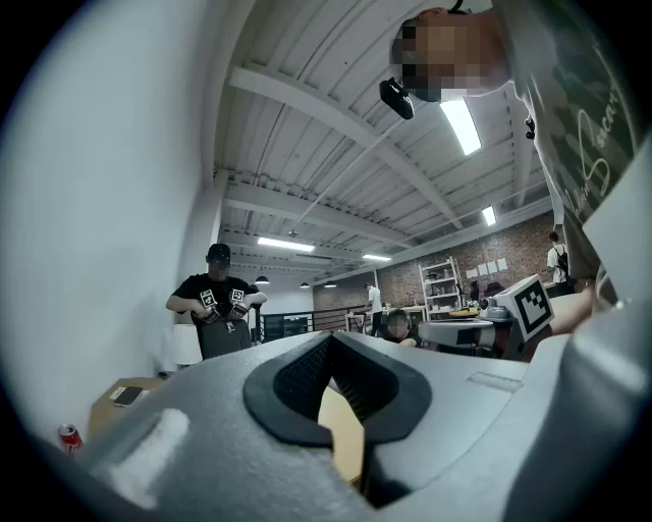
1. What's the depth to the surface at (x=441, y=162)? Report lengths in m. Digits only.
1.79
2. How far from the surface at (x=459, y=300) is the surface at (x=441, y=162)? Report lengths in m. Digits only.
3.28
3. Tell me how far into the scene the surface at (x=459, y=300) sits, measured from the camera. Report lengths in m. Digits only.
3.13
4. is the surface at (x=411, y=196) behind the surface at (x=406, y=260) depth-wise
no
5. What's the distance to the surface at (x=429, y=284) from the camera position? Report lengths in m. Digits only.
4.32
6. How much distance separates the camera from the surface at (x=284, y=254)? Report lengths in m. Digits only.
4.89
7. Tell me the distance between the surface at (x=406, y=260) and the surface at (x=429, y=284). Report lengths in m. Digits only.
1.10
